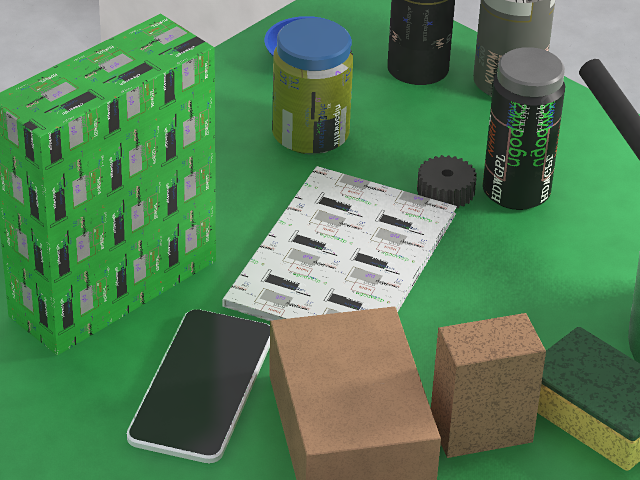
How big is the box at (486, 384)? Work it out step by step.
True size ~ 8.8 cm
Endpoints: (432, 394), (542, 375)
Size in pixels = sqrt((542 - 432)**2 + (394 - 375)**2) = 112 px
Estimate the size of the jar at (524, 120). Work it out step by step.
True size ~ 14.5 cm
Endpoints: (515, 209), (533, 48)
Size in pixels = sqrt((533 - 515)**2 + (209 - 48)**2) = 162 px
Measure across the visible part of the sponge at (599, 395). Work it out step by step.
True size ~ 7.8 cm
Endpoints: (573, 436), (625, 355)
Size in pixels = sqrt((625 - 573)**2 + (436 - 355)**2) = 96 px
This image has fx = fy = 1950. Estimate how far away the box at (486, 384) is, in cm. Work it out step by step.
Depth = focal length * true size / size in pixels = 1950 * 8.8 / 112 = 153.2 cm
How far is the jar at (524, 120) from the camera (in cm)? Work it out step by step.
Depth = focal length * true size / size in pixels = 1950 * 14.5 / 162 = 174.5 cm
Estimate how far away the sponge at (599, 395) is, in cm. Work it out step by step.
Depth = focal length * true size / size in pixels = 1950 * 7.8 / 96 = 158.4 cm
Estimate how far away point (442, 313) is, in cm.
162.1
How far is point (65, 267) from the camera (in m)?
1.520
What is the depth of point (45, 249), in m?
1.500
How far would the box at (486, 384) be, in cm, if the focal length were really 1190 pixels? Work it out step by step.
Depth = focal length * true size / size in pixels = 1190 * 8.8 / 112 = 93.5 cm
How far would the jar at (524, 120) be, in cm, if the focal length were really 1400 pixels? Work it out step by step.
Depth = focal length * true size / size in pixels = 1400 * 14.5 / 162 = 125.3 cm
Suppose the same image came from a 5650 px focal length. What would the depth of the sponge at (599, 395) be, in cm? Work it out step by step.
Depth = focal length * true size / size in pixels = 5650 * 7.8 / 96 = 459.1 cm
